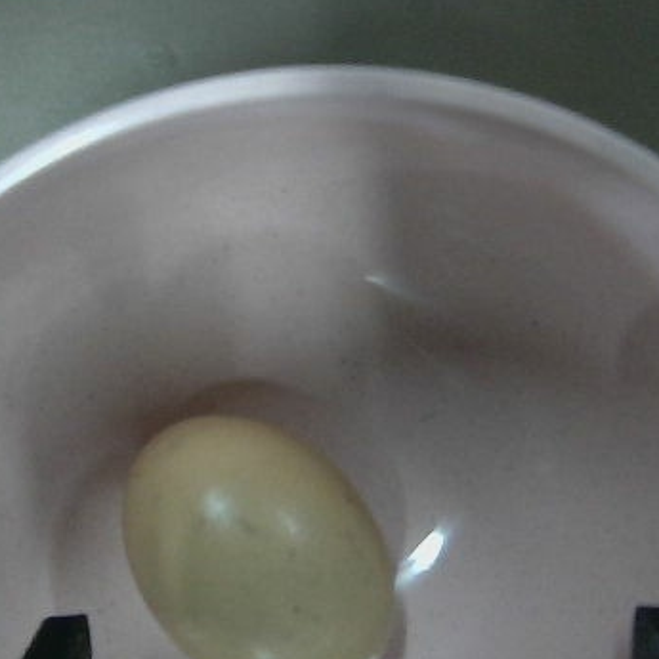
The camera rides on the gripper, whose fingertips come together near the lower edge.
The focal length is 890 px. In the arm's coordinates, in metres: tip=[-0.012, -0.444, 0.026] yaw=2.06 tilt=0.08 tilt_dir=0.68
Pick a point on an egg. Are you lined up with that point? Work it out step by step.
Egg: pixel (253, 543)
Going straight down, the gripper lands at: (354, 636)
Gap right in the picture ≈ -0.017 m
Gap up in the picture ≈ 0.021 m
Picture right, in the arm's axes = (cos(yaw), sin(yaw)) = (cos(2.06), sin(2.06)) = (-0.470, 0.883)
Picture up, in the arm's axes = (-sin(yaw), cos(yaw)) = (-0.883, -0.470)
Move = gap right × picture right + gap up × picture up = -0.017 × (-0.470, 0.883) + 0.021 × (-0.883, -0.470) = (-0.011, -0.025) m
Goal = tip + move = (-0.012, -0.444) + (-0.011, -0.025) = (-0.023, -0.469) m
Distance to move = √((-0.011)² + (-0.025)²) = 0.027 m
Lined up (within 0.02 m)? 0.027 ≥ 0.02, so no
